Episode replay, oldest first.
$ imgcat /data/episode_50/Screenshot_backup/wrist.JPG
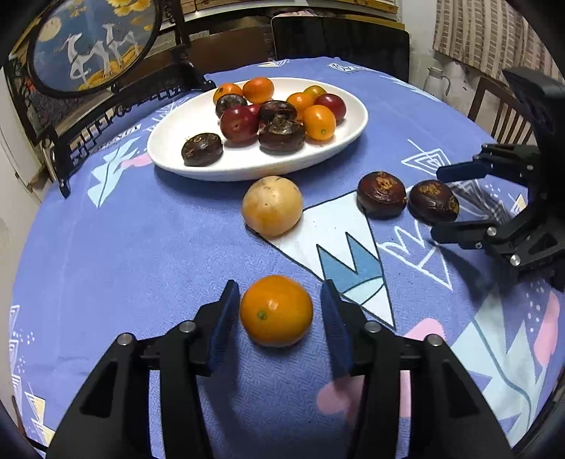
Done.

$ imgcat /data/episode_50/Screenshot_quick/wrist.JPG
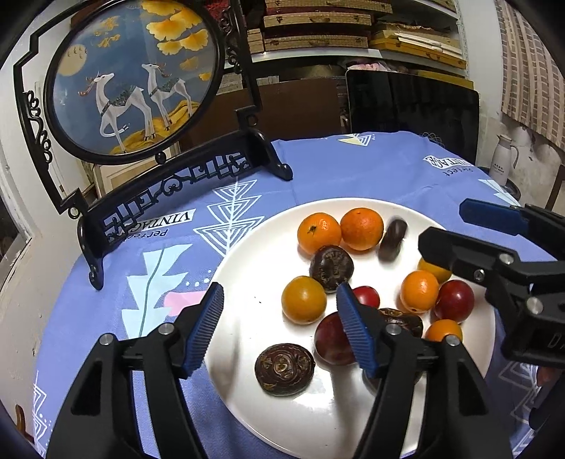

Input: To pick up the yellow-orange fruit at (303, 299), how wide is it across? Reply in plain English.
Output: The real width of the yellow-orange fruit at (303, 299) is roughly 35 mm.
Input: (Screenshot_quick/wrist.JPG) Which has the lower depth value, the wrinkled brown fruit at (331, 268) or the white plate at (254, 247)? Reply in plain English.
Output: Of the white plate at (254, 247) and the wrinkled brown fruit at (331, 268), the one nearer the lens is the wrinkled brown fruit.
